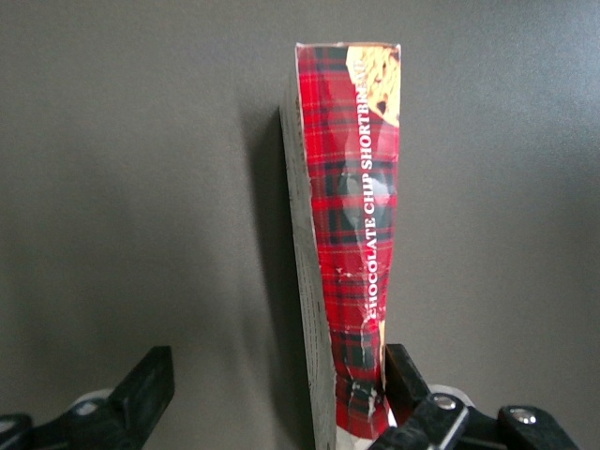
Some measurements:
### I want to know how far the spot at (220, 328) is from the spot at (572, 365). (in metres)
about 0.256 metres

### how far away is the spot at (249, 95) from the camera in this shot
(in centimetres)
about 20.9 centimetres

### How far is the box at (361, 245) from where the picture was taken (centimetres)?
about 13.1 centimetres

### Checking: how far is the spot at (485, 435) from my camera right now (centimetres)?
about 9.7 centimetres

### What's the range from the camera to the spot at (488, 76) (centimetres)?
about 24.1 centimetres

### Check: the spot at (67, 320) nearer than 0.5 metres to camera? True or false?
true

